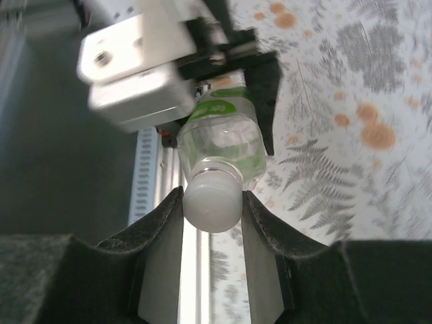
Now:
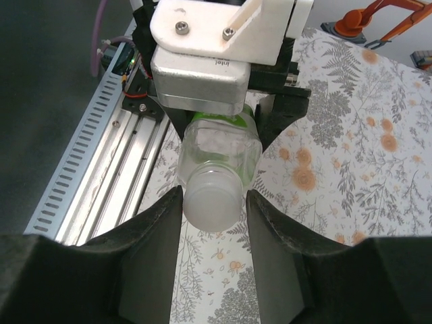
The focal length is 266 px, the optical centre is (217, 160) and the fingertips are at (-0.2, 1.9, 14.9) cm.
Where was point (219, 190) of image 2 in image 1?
[212, 190]
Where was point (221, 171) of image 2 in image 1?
[219, 165]
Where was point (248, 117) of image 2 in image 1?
[241, 99]
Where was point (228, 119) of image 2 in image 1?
[216, 111]
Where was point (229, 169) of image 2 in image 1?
[224, 162]
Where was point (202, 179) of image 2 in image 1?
[196, 181]
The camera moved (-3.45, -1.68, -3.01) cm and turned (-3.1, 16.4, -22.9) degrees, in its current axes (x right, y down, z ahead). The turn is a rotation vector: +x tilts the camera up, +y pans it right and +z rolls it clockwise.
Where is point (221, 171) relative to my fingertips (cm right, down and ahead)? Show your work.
Match in image 1: (219, 165)
Lens distortion: small
Corrected for the turn = (219, 165) rotated by (3.1, -16.4, 22.9) degrees = (144, 136)
Disparity in x = 144 - 221 = -77 px
Pixels from centre = 144 - 217 = -73 px
Depth = (focal length · move right - pixels from centre · move ahead) / disparity = (266 · (-3.45) - (-73) · (-3.01)) / (-77) = (-917.7 - 219.73) / (-77) = -1137.43 / (-77) = 14.8 cm
Right of the camera = (x - centre x) · depth / focal length = (221 - 217) · 14.8 / 266 = 0.2 cm
Down from the camera = (y - centre y) · depth / focal length = (171 - 160) · 14.8 / 266 = 0.6 cm
Offset = (right, down, depth) - fingertips = (0.2, 0.6, 14.8) - (-0.2, 1.9, 14.9) = (0.4, -1.3, -0.1) cm
Would closing now pinch that exact spot? maybe
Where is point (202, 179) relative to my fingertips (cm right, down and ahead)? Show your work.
Match in image 1: (196, 181)
Lens distortion: small
Corrected for the turn = (196, 181) rotated by (3.1, -16.4, 22.9) degrees = (113, 142)
Disparity in x = 113 - 202 = -89 px
Pixels from centre = 113 - 217 = -104 px
Depth = (focal length · move right - pixels from centre · move ahead) / disparity = (266 · (-3.45) - (-104) · (-3.01)) / (-89) = (-917.7 - 313.04) / (-89) = -1230.74 / (-89) = 13.8 cm
Right of the camera = (x - centre x) · depth / focal length = (202 - 217) · 13.8 / 266 = -0.8 cm
Down from the camera = (y - centre y) · depth / focal length = (179 - 160) · 13.8 / 266 = 1.0 cm
Offset = (right, down, depth) - fingertips = (-0.8, 1.0, 13.8) - (-0.2, 1.9, 14.9) = (-0.6, -0.9, -1.1) cm
Would closing now pinch that exact spot? maybe
